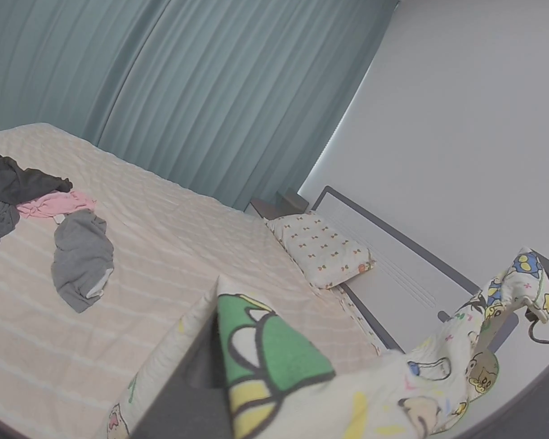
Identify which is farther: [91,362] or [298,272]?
[298,272]

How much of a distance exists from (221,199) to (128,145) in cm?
83.7

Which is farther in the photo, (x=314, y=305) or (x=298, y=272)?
(x=298, y=272)

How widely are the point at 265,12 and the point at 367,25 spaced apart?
99.7cm

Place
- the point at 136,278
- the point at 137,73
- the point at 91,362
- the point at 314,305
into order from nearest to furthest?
the point at 91,362 → the point at 136,278 → the point at 314,305 → the point at 137,73

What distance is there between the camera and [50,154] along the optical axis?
725 millimetres

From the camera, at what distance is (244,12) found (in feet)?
4.005

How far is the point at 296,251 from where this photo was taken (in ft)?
4.478

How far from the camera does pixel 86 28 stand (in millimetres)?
871

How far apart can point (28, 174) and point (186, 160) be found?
121.7 cm

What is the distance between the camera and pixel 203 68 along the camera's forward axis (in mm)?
1328

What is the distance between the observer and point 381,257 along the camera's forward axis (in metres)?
1.265

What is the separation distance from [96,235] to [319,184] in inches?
65.58

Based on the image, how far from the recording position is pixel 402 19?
4.986 ft

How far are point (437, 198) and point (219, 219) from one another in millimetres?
1173

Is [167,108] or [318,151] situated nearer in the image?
[167,108]

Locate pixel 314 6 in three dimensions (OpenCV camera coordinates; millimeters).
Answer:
(383, -1639, 1360)

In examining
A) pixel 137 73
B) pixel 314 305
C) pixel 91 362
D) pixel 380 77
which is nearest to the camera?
pixel 91 362

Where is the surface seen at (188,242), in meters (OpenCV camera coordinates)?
(-0.342, 0.102, 0.906)

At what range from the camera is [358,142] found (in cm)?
168.4

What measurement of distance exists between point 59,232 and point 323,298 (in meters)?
1.088

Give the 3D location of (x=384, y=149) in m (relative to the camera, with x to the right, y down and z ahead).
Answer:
(0.755, -0.443, 1.468)

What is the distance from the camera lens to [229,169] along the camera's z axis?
177.9 centimetres
